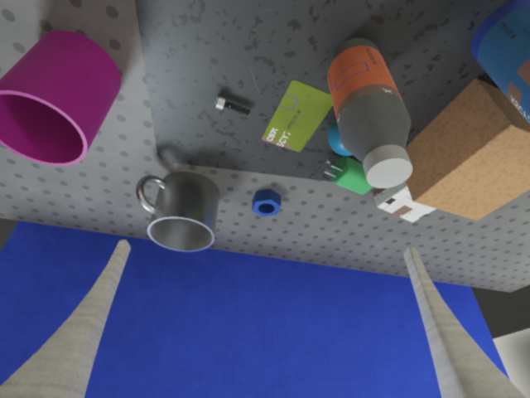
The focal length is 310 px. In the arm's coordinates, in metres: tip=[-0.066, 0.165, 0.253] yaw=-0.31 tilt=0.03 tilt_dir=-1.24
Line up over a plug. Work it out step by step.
Plug: at (349, 174)
Going straight down, the gripper lands at: (267, 2)
Error right in the picture: about 0.101 m
Error up in the picture: about -0.175 m
Picture right, in the arm's axes = (cos(yaw), sin(yaw)) = (cos(-0.31), sin(-0.31)) = (0.952, -0.305)
Picture up, in the arm's axes = (-sin(yaw), cos(yaw)) = (0.305, 0.952)
Move = error right * picture right + error up * picture up = 0.101 * (0.952, -0.305) + (-0.175) * (0.305, 0.952) = (0.043, -0.197) m
Target = tip + move = (-0.066, 0.165) + (0.043, -0.197) = (-0.023, -0.032) m
Length of the move = sqrt(0.043^2 + (-0.197)^2) = 0.202 m
Lined up to begin with (within 0.02 m)? 0.202 >= 0.02, so no
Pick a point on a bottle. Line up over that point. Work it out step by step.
Bottle: at (369, 112)
Going straight down, the gripper lands at: (267, 2)
Error right in the picture: about 0.073 m
Error up in the picture: about -0.032 m
Picture right, in the arm's axes = (cos(yaw), sin(yaw)) = (cos(-0.31), sin(-0.31)) = (0.952, -0.305)
Picture up, in the arm's axes = (-sin(yaw), cos(yaw)) = (0.305, 0.952)
Move = error right * picture right + error up * picture up = 0.073 * (0.952, -0.305) + (-0.032) * (0.305, 0.952) = (0.060, -0.053) m
Target = tip + move = (-0.066, 0.165) + (0.060, -0.053) = (-0.006, 0.112) m
Length of the move = sqrt(0.060^2 + (-0.053)^2) = 0.080 m
Lined up to begin with (within 0.02 m)? 0.080 >= 0.02, so no
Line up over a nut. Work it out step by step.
Nut: at (266, 197)
Going straight down, the gripper lands at: (267, 2)
Error right in the picture: about 0.001 m
Error up in the picture: about -0.242 m
Picture right, in the arm's axes = (cos(yaw), sin(yaw)) = (cos(-0.31), sin(-0.31)) = (0.952, -0.305)
Picture up, in the arm's axes = (-sin(yaw), cos(yaw)) = (0.305, 0.952)
Move = error right * picture right + error up * picture up = 0.001 * (0.952, -0.305) + (-0.242) * (0.305, 0.952) = (-0.073, -0.231) m
Target = tip + move = (-0.066, 0.165) + (-0.073, -0.231) = (-0.139, -0.066) m
Length of the move = sqrt((-0.073)^2 + (-0.231)^2) = 0.242 m
Lined up to begin with (within 0.02 m)? 0.242 >= 0.02, so no
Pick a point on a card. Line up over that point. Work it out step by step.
Card: at (297, 116)
Going straight down, the gripper lands at: (267, 2)
Error right in the picture: about 0.035 m
Error up in the picture: about -0.114 m
Picture right, in the arm's axes = (cos(yaw), sin(yaw)) = (cos(-0.31), sin(-0.31)) = (0.952, -0.305)
Picture up, in the arm's axes = (-sin(yaw), cos(yaw)) = (0.305, 0.952)
Move = error right * picture right + error up * picture up = 0.035 * (0.952, -0.305) + (-0.114) * (0.305, 0.952) = (-0.001, -0.119) m
Target = tip + move = (-0.066, 0.165) + (-0.001, -0.119) = (-0.067, 0.046) m
Length of the move = sqrt((-0.001)^2 + (-0.119)^2) = 0.119 m
Lined up to begin with (within 0.02 m)? 0.119 >= 0.02, so no
